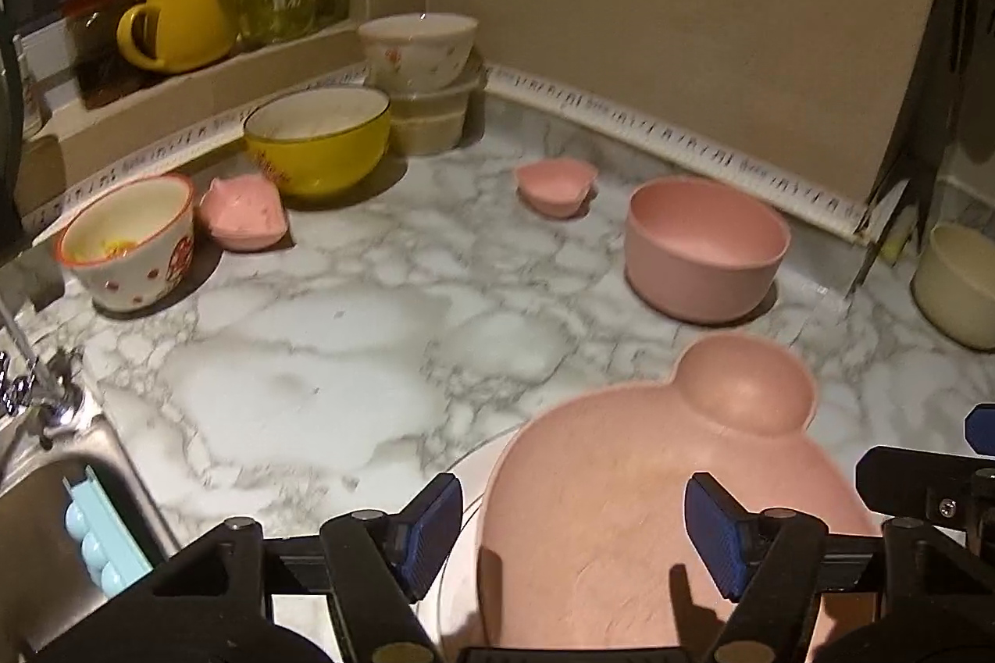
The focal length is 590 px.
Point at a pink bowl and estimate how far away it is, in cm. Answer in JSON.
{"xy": [700, 267], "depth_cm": 34.6}
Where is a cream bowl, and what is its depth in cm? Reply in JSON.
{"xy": [422, 52], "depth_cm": 45.0}
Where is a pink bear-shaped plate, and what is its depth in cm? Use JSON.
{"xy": [240, 211], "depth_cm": 42.0}
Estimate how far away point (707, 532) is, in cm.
12.1
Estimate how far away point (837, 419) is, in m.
0.337
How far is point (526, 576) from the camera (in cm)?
22.7
